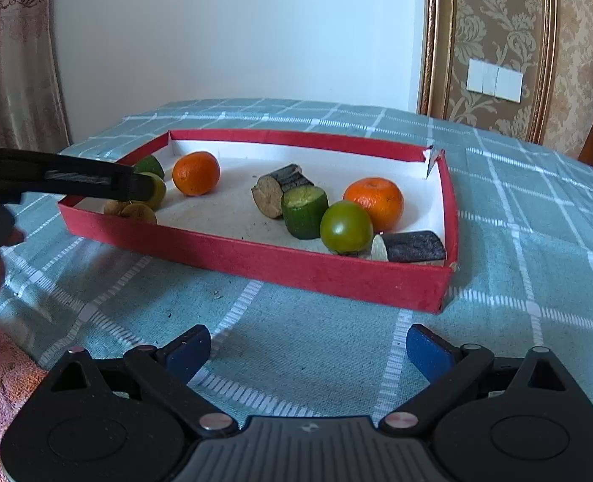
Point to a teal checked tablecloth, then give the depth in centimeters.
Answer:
[545,233], 22.6 centimeters

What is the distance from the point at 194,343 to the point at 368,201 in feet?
0.486

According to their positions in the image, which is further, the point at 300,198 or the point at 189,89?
the point at 189,89

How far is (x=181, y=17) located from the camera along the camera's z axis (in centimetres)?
70.5

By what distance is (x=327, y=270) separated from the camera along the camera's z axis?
0.163 meters

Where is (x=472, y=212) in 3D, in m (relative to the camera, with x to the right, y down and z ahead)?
(0.159, -0.027, 0.254)

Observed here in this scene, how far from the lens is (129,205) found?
0.224 metres

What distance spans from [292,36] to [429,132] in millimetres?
518

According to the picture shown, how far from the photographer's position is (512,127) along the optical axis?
0.691 metres

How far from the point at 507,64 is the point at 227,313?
89.0cm

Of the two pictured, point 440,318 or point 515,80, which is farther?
point 515,80

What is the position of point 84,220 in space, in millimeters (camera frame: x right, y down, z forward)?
(-172, -18, 213)

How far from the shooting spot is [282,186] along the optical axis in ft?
0.740

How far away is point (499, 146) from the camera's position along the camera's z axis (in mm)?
424

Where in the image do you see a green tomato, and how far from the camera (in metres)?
(346, 227), 0.191 metres

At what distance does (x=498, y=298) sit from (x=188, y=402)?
18.7cm

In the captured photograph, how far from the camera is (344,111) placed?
1.753 ft

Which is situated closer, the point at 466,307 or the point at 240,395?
the point at 240,395

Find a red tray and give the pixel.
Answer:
(270, 263)

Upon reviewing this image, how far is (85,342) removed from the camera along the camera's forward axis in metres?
0.148
